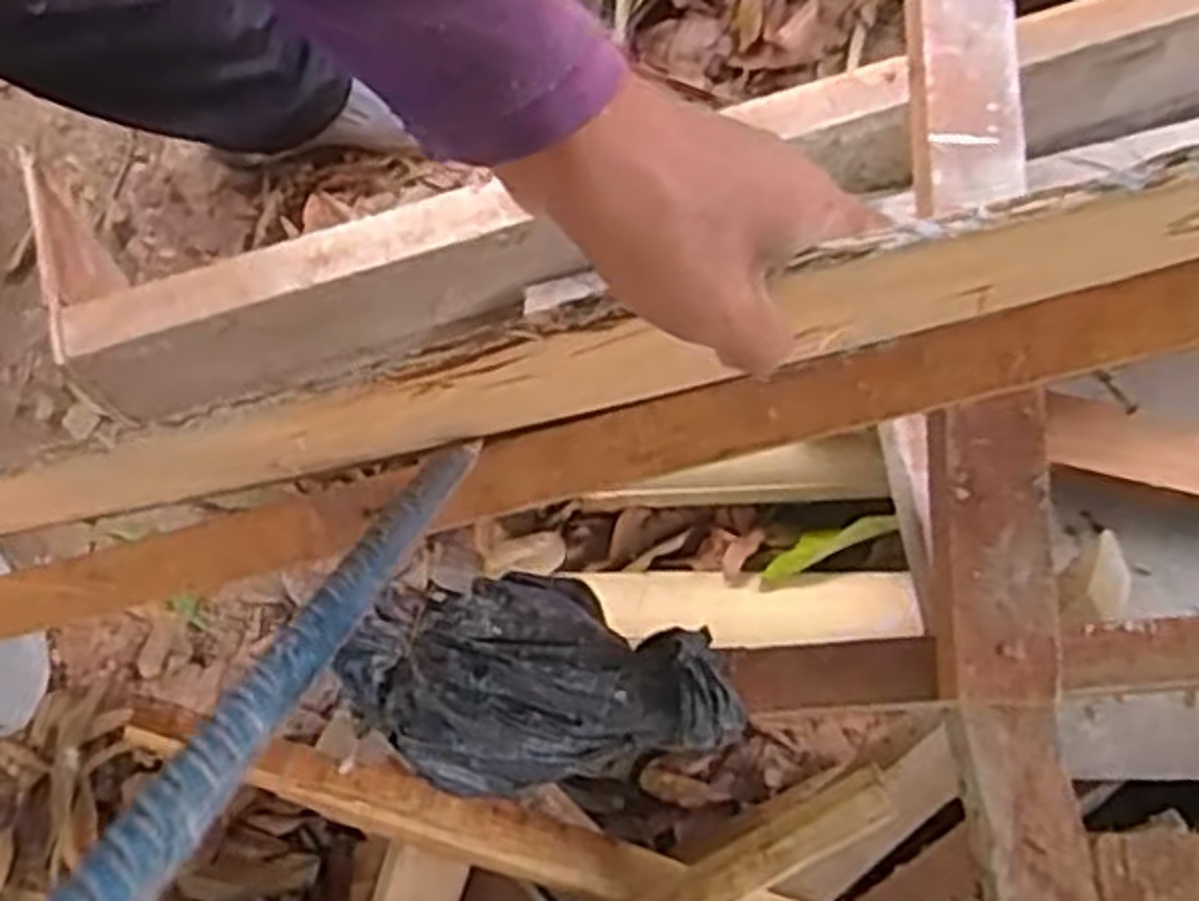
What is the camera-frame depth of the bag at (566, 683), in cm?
64.4
